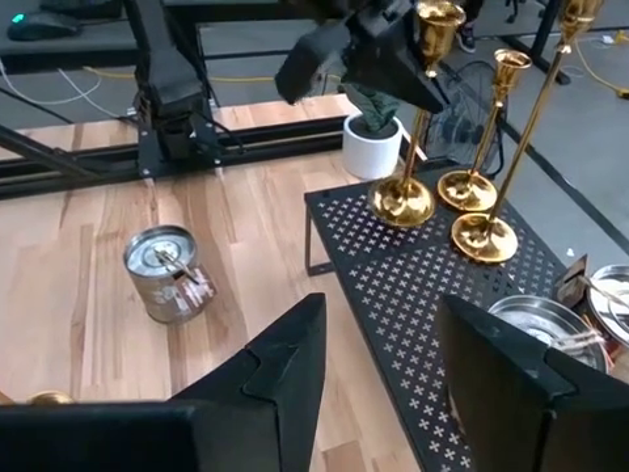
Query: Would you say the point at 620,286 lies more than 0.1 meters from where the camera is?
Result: yes
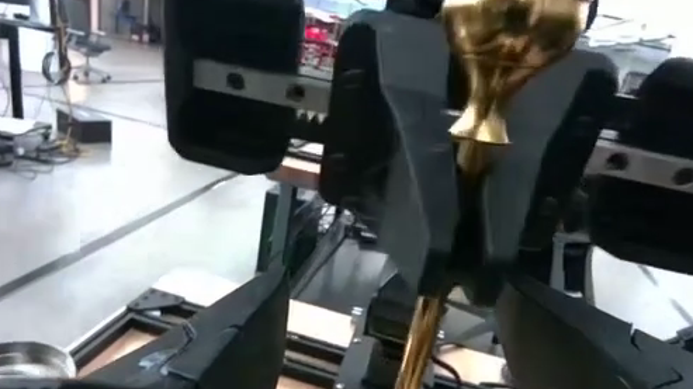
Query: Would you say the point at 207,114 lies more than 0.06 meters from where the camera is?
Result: yes
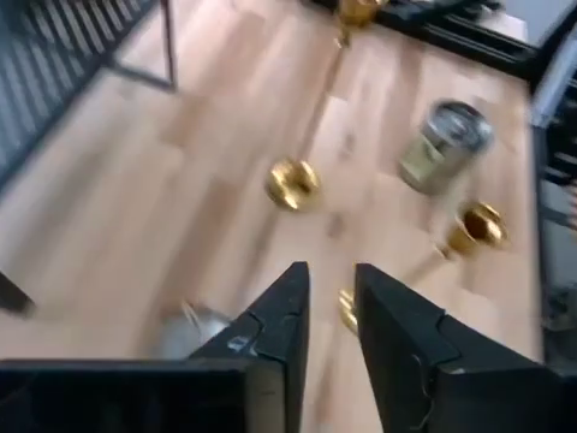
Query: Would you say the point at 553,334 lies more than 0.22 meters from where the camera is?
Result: yes
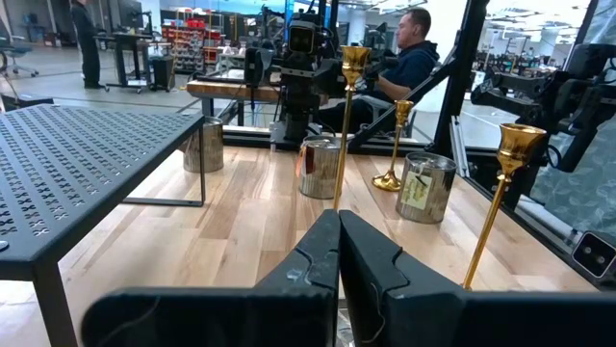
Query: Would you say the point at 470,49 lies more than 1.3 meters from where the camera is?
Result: no
